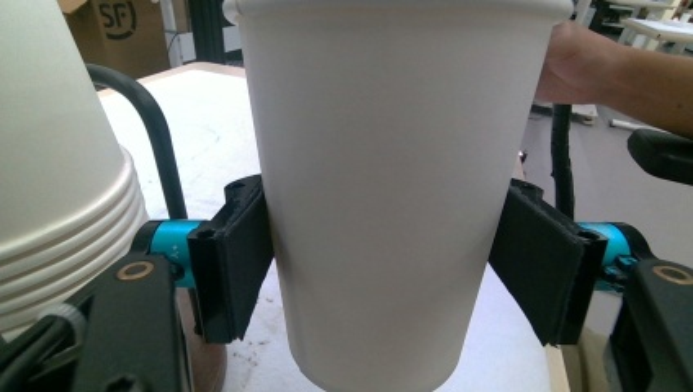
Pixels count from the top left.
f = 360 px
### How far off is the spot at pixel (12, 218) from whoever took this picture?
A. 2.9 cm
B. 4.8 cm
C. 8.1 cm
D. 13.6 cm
C

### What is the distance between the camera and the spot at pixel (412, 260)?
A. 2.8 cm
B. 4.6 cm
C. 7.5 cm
C

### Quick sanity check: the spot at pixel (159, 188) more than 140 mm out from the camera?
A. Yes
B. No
A

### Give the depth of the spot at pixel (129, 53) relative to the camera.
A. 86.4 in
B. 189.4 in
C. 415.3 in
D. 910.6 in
A

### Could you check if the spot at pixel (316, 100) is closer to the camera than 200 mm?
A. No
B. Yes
B

